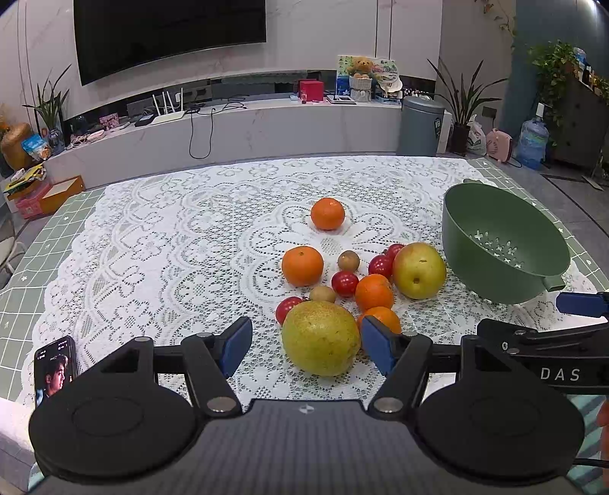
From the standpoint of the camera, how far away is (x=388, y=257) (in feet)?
1.080

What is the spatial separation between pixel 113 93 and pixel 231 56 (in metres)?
0.838

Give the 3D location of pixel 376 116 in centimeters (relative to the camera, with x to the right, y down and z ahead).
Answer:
(42.3, -82.6, 152.6)

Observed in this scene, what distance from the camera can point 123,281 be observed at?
1.081ft

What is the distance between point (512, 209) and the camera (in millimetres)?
353

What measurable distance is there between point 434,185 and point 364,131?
1.226 metres

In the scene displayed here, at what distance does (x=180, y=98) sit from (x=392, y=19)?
1.455m

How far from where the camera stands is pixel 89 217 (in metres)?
0.458

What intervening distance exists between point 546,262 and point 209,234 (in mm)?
497

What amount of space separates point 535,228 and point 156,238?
0.583 metres

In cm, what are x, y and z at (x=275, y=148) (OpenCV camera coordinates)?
(-17.9, -62.2, 157.8)

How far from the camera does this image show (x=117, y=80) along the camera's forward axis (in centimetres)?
126.9

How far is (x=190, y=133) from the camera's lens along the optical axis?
4.660ft

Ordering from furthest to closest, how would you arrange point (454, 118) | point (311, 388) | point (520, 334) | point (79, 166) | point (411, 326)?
point (454, 118)
point (79, 166)
point (411, 326)
point (311, 388)
point (520, 334)

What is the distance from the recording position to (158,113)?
145.0 cm

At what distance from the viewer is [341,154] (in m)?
1.670

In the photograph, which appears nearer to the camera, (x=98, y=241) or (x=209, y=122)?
(x=98, y=241)

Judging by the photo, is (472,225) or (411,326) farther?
(472,225)

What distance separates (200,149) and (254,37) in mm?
741

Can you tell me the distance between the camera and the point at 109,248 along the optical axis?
38.1 cm

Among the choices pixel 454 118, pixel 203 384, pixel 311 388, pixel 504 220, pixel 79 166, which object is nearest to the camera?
pixel 203 384

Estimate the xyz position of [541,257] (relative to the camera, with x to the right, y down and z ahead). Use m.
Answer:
(0.342, 0.004, 0.309)

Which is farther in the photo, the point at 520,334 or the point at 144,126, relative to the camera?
the point at 144,126
